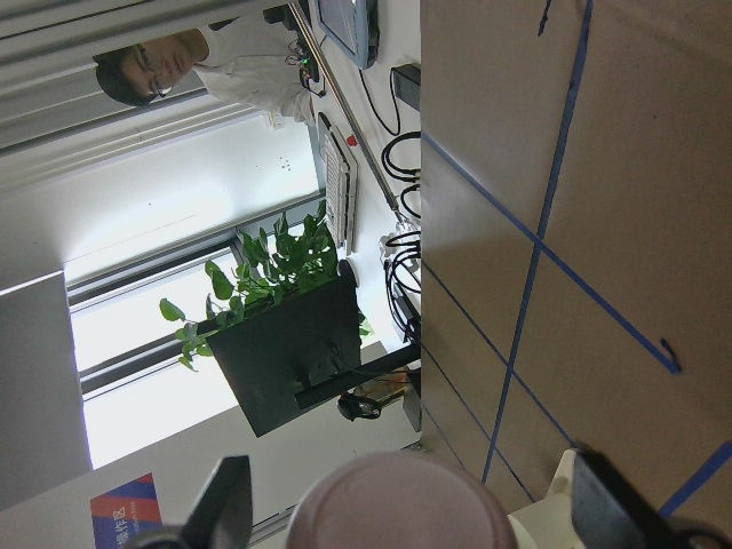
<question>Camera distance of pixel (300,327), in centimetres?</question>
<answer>Somewhere near 111.9 cm.</answer>
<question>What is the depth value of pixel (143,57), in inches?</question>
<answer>I'd say 55.4 in.</answer>
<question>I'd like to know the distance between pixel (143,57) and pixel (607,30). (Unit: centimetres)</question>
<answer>Just about 134.8 cm.</answer>
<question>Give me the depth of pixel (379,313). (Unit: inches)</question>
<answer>Its depth is about 62.3 in.</answer>
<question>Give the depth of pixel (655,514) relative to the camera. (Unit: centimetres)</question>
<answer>The camera is 11.2 cm from pixel (655,514).</answer>
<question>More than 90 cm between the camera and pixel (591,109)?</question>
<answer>no</answer>
